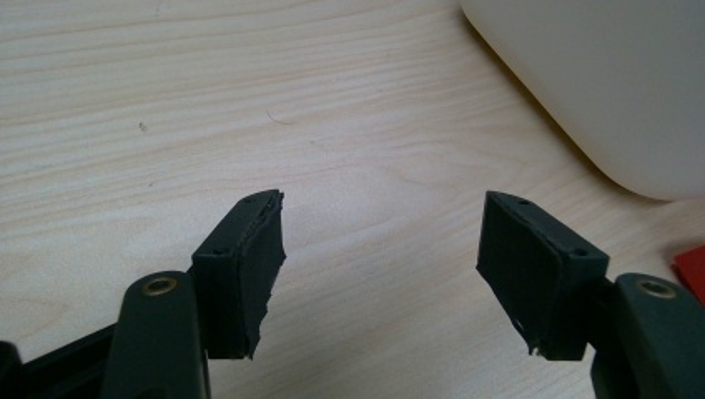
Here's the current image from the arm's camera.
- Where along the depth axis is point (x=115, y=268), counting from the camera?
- Maybe 119 mm.
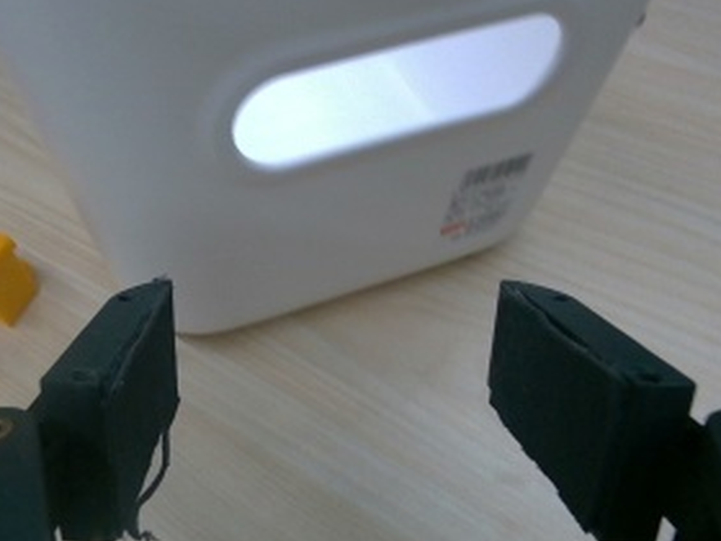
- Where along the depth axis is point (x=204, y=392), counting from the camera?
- Maybe 190 mm.
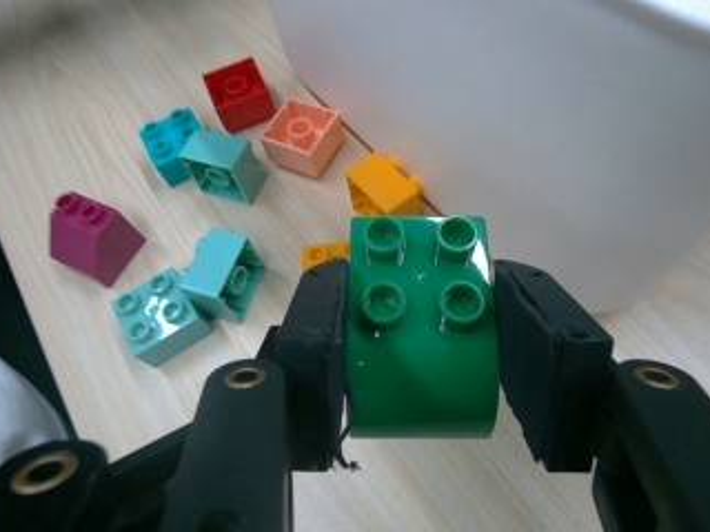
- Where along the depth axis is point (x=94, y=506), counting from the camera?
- Maybe 56 mm.
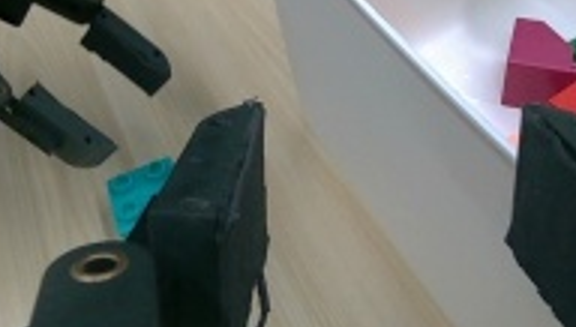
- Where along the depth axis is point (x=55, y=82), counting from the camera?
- Maybe 380 mm.
